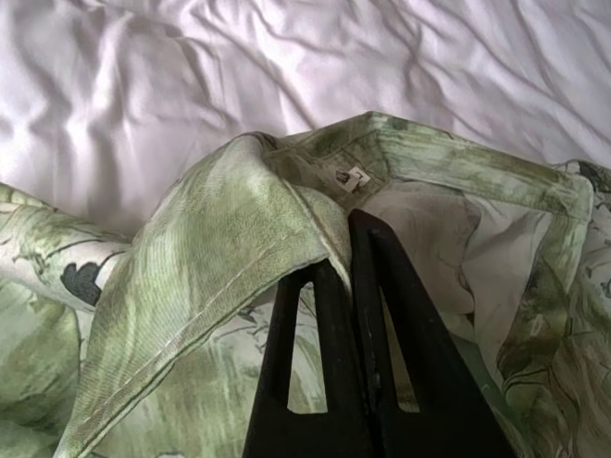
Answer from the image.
I'd like the distance from the camera to the surface at (517, 116).
(A) 147.4 cm
(B) 100.1 cm
(C) 46.2 cm
(D) 68.0 cm
C
Guess how far the surface at (123, 68) is from the lens.
(A) 35.6 cm
(B) 50.6 cm
(C) 25.0 cm
A
In this picture, how far from the camera is the surface at (550, 142)?
(A) 99.7 cm
(B) 46.2 cm
(C) 215.1 cm
(D) 21.4 cm
B
What's the as-the-crow-flies distance from the surface at (446, 55) to the surface at (225, 36)?
(A) 11.4 cm
(B) 7.6 cm
(C) 17.2 cm
C
I want to know how far the surface at (418, 142) is from the camera.
(A) 61.1 cm
(B) 34.4 cm
(C) 19.3 cm
(D) 10.9 cm
B
